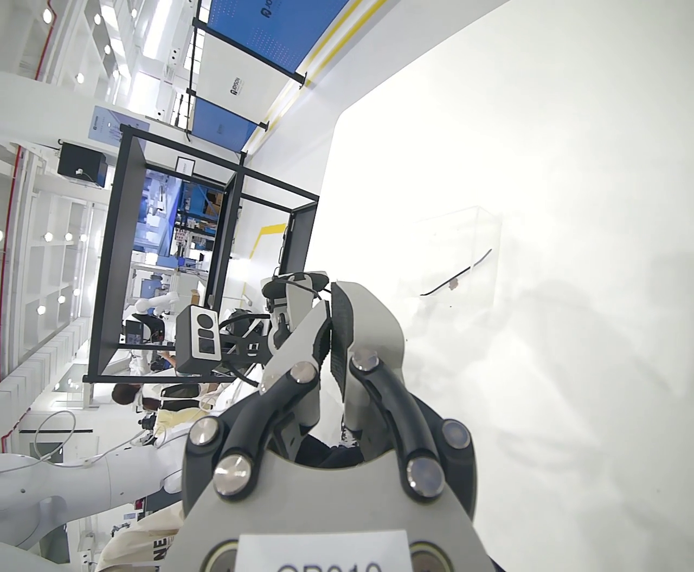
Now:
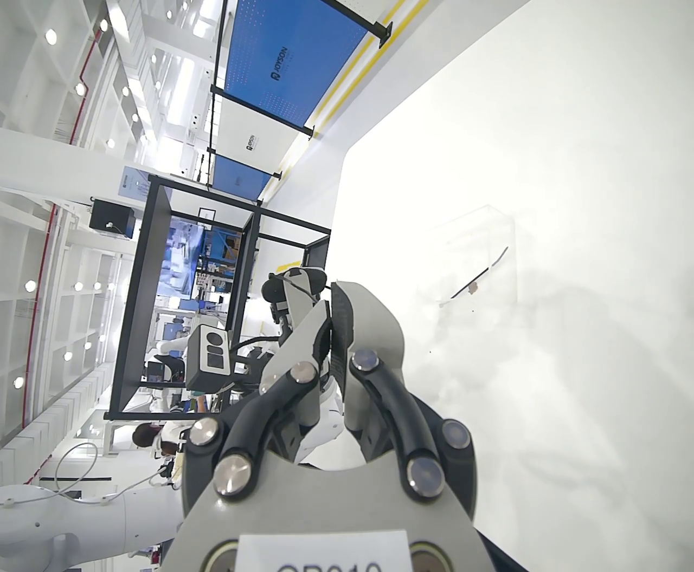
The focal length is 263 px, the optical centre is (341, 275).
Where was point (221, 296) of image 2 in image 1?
[202, 253]
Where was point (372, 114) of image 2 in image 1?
[369, 68]
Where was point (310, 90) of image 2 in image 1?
[304, 32]
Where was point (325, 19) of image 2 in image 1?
out of view
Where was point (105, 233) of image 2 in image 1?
[75, 181]
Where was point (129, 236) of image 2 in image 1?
[101, 184]
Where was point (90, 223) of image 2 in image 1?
[58, 168]
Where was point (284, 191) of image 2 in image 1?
[271, 144]
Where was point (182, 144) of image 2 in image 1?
[160, 82]
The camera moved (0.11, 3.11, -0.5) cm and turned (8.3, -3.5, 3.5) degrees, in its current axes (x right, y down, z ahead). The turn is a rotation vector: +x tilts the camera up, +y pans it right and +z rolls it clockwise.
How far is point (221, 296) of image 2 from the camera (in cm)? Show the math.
Same point in image 1: (202, 253)
Lens distortion: small
Corrected for the turn = (202, 253) rotated by (-8.3, 3.5, -3.5) degrees = (222, 299)
Shift in y = 299 - 296 = 3 px, too small to triangulate
Depth by eye ≈ 416.4 cm
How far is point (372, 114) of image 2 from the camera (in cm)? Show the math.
Same point in image 1: (369, 68)
Lens distortion: too large to triangulate
Depth by eye ≈ 204.5 cm
